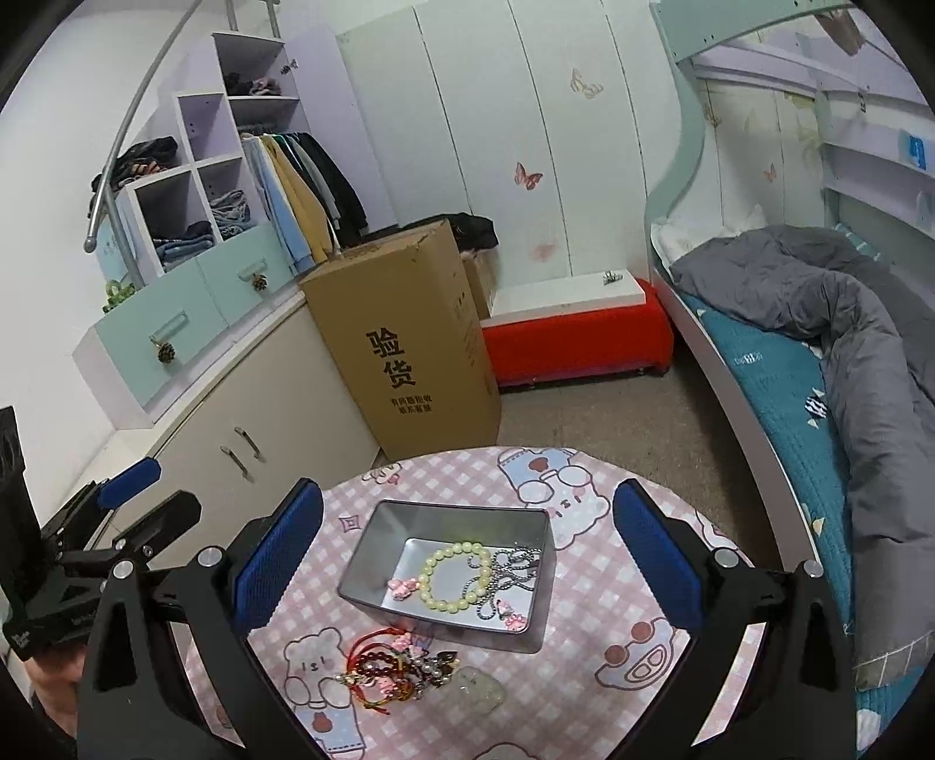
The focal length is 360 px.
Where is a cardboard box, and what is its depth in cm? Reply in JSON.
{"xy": [478, 268], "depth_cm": 135.1}
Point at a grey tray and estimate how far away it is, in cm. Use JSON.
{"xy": [404, 531], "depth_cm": 30.5}
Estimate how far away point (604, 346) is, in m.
1.360
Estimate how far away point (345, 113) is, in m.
1.175
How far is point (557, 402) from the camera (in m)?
1.481
